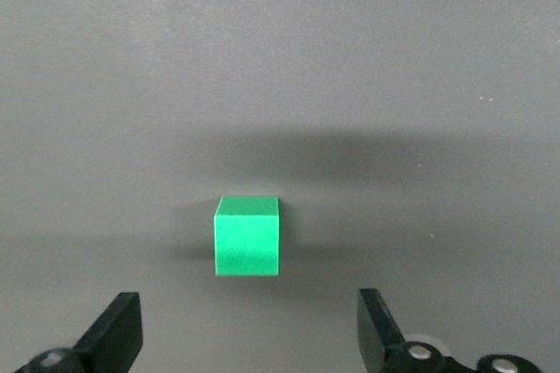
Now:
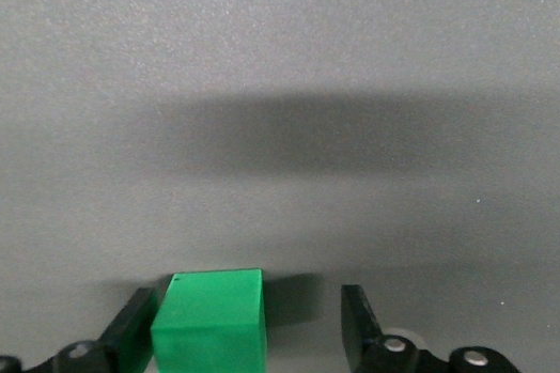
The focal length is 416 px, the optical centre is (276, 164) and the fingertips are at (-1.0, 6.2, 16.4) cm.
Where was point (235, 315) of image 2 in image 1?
[262, 212]
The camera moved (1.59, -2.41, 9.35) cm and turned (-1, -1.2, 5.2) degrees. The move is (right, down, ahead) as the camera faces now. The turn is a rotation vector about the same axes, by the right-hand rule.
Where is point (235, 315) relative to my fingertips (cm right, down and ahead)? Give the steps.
In image 1: (262, 212)
Lens distortion: small
Corrected for the turn = (262, 212) rotated by (1, 1.2, -5.2) degrees = (275, 205)
Parallax in y = 205 - 315 = -110 px
Pixels from centre = 205 - 164 = 41 px
Depth = (focal length * move down - pixels from centre * move ahead) / parallax = (416 * (-2.41) - 41 * 9.35) / (-110) = (-1002.56 - 383.35) / (-110) = -1385.91 / (-110) = 12.6 cm
Right of the camera = (x - centre x) * depth / focal length = (235 - 276) * 12.6 / 416 = -1.2 cm
Down from the camera = (y - centre y) * depth / focal length = (315 - 164) * 12.6 / 416 = 4.6 cm
From the fingertips = (right, down, depth) - fingertips = (-1.2, 4.6, 12.6) - (-1.0, 6.2, 16.4) = (-0.2, -1.6, -3.8) cm
Between the fingers? no
